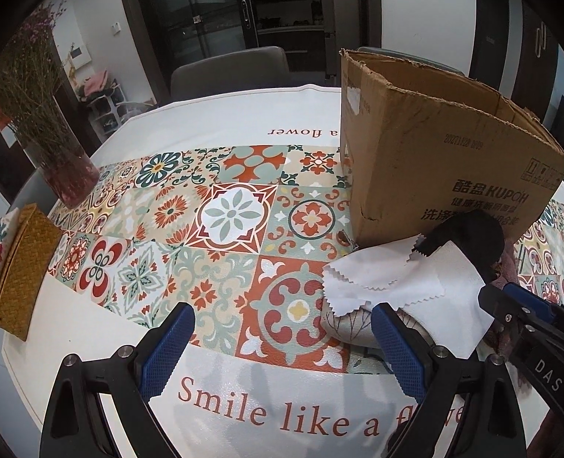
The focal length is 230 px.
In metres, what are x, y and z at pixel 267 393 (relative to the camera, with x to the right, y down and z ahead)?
(-0.012, 0.130, 0.145)

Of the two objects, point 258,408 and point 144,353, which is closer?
point 144,353

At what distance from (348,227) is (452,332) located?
0.486ft

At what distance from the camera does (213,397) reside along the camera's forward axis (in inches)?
5.71

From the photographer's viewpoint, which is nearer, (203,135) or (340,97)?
(203,135)

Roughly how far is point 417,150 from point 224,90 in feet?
2.052

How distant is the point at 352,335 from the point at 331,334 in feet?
0.065

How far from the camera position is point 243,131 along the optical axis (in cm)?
38.1

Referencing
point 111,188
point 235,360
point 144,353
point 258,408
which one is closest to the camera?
point 144,353

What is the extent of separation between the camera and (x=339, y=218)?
23.9cm

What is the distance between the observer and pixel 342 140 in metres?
0.253

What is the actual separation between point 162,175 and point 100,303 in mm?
226

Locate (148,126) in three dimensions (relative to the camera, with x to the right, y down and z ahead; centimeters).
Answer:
(-37.1, -29.1, 50.6)

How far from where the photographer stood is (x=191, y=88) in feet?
1.838

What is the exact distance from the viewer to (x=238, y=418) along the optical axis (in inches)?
5.24

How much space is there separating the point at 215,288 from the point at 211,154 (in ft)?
0.767

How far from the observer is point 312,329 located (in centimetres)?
17.4

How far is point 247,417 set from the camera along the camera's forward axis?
133 millimetres

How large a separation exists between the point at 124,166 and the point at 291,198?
1.275ft

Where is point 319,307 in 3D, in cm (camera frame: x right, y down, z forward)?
(3.2, 6.7, 18.5)

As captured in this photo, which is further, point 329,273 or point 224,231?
point 224,231

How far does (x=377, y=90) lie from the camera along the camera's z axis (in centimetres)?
10.3

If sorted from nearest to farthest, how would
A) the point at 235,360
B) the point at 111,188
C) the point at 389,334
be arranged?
the point at 389,334, the point at 235,360, the point at 111,188
